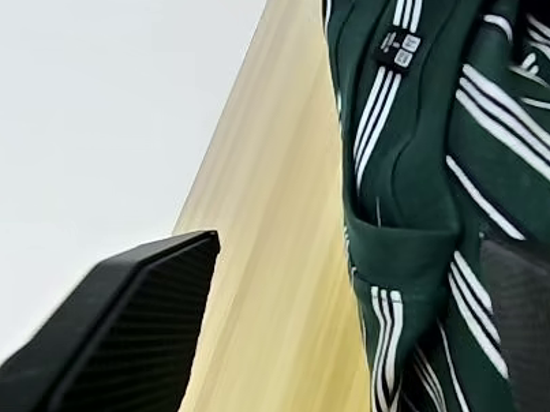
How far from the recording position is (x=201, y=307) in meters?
0.10

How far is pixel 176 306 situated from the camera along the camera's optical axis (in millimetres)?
84

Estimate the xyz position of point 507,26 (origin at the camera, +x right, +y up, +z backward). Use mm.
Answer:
(68, 53, -113)

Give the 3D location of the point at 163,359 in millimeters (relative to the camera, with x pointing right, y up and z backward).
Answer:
(-20, -28, -79)

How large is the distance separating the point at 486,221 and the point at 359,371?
0.393 ft

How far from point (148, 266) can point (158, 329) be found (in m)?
0.01

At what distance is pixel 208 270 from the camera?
3.89 inches

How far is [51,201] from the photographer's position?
732 mm

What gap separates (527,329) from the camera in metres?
0.07

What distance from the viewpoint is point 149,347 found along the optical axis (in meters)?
0.07

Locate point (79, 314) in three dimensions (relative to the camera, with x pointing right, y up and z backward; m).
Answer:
(-0.029, -0.016, -0.066)

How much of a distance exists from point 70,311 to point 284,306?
22.6 cm

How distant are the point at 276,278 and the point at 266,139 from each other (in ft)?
0.70

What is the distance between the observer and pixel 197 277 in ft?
0.31

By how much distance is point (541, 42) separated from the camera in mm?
126

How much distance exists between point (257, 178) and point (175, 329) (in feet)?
1.23

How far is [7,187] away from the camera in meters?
0.71
